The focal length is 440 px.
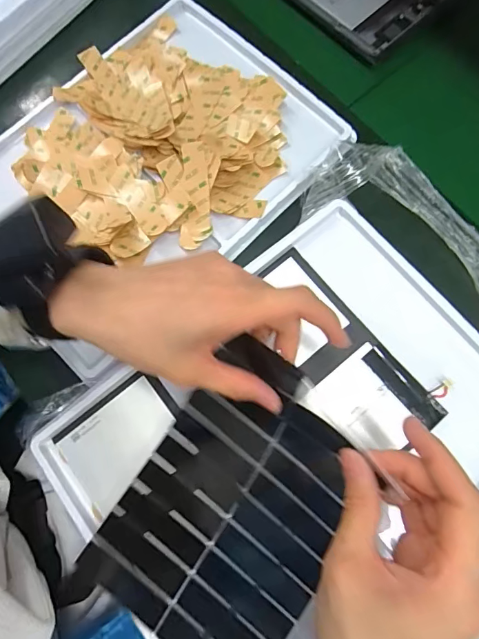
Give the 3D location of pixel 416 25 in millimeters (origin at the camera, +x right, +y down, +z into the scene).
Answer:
(178, -297, 416)

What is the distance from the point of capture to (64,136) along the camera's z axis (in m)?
0.394

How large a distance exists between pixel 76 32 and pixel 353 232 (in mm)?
366

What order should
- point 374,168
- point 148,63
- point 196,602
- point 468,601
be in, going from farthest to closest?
point 148,63
point 374,168
point 196,602
point 468,601

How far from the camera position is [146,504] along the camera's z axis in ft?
1.095

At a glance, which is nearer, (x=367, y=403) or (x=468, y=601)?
(x=468, y=601)

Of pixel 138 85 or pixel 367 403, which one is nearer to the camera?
pixel 367 403

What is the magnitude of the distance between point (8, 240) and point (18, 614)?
0.193 metres

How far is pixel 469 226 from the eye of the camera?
37.1cm

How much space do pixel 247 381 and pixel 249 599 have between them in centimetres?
15.7

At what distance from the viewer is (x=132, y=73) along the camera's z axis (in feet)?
1.310

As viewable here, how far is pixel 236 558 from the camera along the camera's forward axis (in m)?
0.319

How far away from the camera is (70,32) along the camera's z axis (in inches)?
17.08

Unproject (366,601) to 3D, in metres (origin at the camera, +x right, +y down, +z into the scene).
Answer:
(0.062, 0.138, 0.232)

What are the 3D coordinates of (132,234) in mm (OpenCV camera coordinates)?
(-93, -75, 369)

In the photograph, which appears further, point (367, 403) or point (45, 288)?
point (367, 403)

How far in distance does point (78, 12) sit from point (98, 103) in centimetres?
12.8

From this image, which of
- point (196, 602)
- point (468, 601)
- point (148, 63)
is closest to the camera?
point (468, 601)

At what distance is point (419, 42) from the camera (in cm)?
42.0

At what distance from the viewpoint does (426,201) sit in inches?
14.95

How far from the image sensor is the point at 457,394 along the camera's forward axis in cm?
36.8

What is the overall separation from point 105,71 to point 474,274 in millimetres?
385

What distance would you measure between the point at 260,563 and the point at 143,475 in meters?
0.101
